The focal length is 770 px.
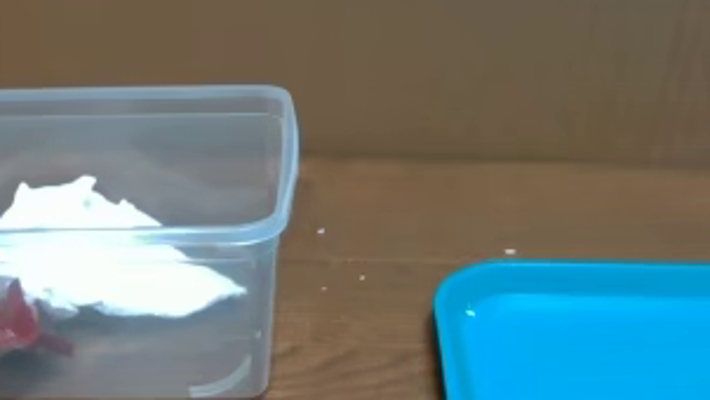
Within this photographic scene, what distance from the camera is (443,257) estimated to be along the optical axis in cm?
48.0

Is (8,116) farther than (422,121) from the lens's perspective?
No

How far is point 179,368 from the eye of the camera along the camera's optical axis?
0.342 metres

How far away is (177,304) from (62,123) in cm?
19.5

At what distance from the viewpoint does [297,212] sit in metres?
0.532

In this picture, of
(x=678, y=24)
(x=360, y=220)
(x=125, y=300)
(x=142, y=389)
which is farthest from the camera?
(x=678, y=24)

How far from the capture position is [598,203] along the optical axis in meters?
0.552

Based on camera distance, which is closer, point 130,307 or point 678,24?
point 130,307

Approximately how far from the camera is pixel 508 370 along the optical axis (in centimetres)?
37.7

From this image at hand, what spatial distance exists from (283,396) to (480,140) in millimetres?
322

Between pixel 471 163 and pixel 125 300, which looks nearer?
pixel 125 300

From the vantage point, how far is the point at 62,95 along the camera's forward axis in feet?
1.486

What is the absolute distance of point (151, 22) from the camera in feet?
1.913

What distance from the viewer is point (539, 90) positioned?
23.64 inches

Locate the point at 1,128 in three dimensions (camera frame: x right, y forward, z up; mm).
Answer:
(-217, 451, 44)

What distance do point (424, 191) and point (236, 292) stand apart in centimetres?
27.4

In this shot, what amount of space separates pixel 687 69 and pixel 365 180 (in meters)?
0.246

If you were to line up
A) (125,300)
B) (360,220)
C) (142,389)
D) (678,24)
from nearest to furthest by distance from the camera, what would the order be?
1. (125,300)
2. (142,389)
3. (360,220)
4. (678,24)

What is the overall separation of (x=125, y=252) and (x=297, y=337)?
0.424 ft

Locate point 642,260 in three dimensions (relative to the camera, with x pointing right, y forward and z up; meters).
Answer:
(0.174, 0.485, -0.038)

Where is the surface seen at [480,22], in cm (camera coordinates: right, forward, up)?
(8.9, 57.9, 12.8)

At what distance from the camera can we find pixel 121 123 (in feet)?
1.507

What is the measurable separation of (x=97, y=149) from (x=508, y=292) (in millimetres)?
261
